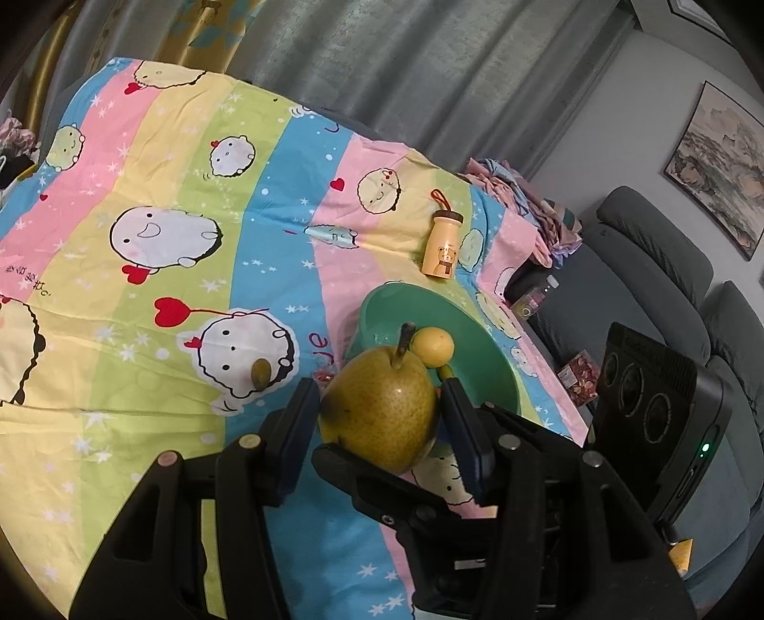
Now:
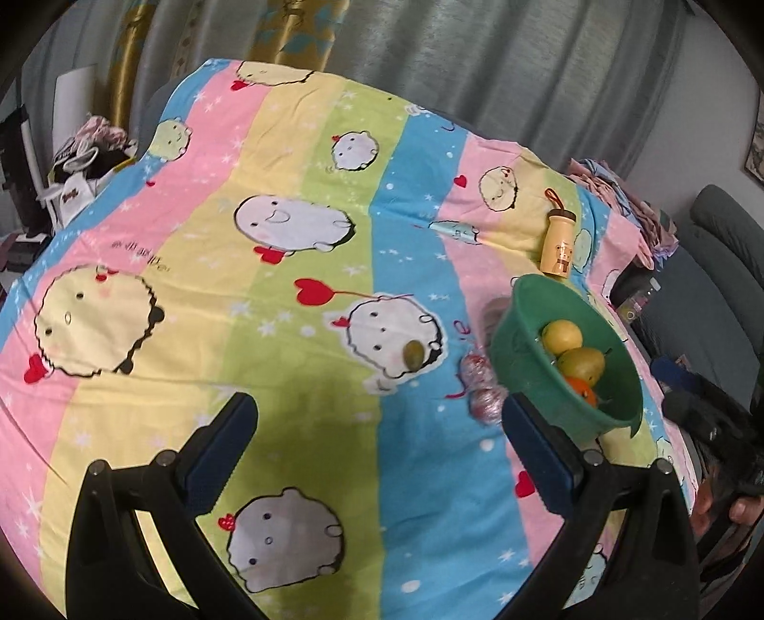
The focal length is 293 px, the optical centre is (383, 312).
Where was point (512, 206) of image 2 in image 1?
[393, 208]
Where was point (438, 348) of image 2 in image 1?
[288, 365]
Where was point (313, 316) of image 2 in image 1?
[168, 338]
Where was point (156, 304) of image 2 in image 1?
[39, 332]
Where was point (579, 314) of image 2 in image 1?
[449, 319]
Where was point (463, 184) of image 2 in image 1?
[340, 187]
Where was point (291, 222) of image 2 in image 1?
[161, 236]
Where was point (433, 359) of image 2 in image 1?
[282, 377]
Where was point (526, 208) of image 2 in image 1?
[409, 210]
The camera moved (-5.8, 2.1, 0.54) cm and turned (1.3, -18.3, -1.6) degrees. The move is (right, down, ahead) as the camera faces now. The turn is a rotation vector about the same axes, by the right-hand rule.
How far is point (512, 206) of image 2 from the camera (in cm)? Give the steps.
Match in image 1: (393, 208)
Lens distortion: too large to triangulate
Depth by eye: about 51.0 cm
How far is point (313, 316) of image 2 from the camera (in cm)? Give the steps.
Match in image 1: (168, 338)
Lens distortion: too large to triangulate
Depth by eye: about 26.3 cm
